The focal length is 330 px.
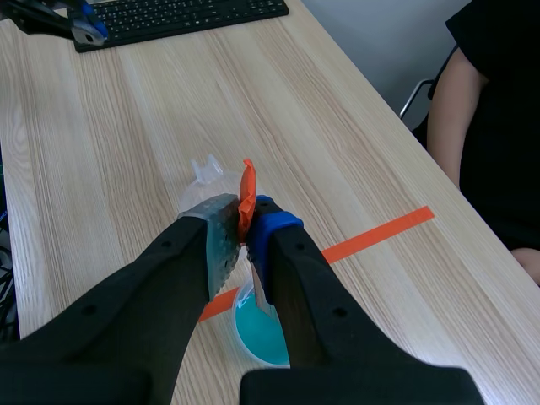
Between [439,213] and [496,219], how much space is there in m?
0.203

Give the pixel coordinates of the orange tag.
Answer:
(246, 196)

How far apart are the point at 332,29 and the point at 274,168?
51.6 centimetres

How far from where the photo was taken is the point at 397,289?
16.74 inches

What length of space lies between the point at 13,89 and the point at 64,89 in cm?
8.0

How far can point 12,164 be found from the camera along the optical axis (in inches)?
18.56

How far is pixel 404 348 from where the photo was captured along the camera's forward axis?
15.34 inches

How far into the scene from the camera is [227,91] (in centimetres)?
57.0

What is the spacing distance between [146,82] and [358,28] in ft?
1.772

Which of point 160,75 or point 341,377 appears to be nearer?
point 341,377

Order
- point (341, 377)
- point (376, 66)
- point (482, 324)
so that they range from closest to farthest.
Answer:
1. point (341, 377)
2. point (482, 324)
3. point (376, 66)

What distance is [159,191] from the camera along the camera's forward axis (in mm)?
467

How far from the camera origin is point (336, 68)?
61.9 cm

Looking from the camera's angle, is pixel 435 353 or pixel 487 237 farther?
pixel 487 237

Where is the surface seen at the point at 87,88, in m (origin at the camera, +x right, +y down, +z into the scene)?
(-0.317, -0.190, 0.550)

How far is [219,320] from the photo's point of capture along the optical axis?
0.390 meters

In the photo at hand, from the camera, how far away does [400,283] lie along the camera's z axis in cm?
42.9

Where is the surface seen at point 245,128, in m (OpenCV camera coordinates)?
(-0.047, -0.116, 0.535)
